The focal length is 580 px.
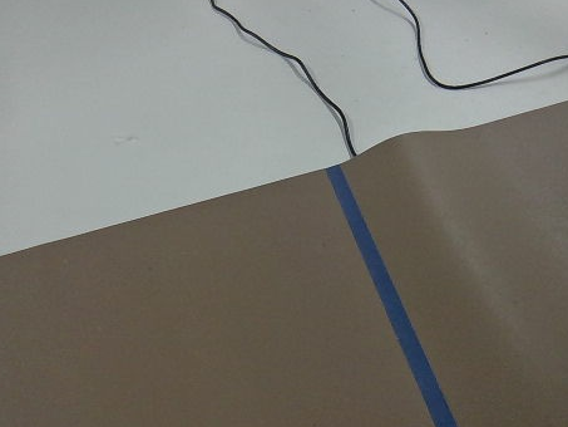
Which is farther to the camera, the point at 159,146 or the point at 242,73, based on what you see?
the point at 242,73

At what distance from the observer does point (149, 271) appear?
0.359 meters

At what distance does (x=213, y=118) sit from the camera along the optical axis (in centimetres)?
59.3

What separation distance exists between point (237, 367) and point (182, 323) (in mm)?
44

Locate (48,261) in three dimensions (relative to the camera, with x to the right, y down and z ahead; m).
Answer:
(-0.147, 0.030, 0.374)

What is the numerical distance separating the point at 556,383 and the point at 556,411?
0.015 meters

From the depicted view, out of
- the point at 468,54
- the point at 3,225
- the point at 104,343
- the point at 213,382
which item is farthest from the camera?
the point at 468,54

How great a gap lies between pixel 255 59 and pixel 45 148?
0.233 metres

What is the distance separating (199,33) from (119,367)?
46.6 centimetres

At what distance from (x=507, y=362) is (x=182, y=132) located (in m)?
0.394

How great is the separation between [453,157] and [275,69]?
11.74 inches

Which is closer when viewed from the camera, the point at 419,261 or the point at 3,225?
the point at 419,261

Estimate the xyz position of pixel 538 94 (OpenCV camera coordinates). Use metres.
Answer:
(0.250, -0.117, 0.565)

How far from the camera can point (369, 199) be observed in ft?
1.221

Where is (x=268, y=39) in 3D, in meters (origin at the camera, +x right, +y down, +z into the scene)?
(-0.016, -0.194, 0.666)

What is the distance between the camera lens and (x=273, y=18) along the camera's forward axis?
2.264ft

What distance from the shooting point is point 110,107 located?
621mm

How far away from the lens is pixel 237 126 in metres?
0.583

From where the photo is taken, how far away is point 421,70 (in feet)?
1.984

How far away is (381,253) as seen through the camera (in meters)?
0.347

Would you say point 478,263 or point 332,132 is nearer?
point 478,263

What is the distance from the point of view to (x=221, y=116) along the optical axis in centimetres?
59.4

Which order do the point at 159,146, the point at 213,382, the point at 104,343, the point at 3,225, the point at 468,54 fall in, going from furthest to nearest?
the point at 468,54, the point at 159,146, the point at 3,225, the point at 104,343, the point at 213,382
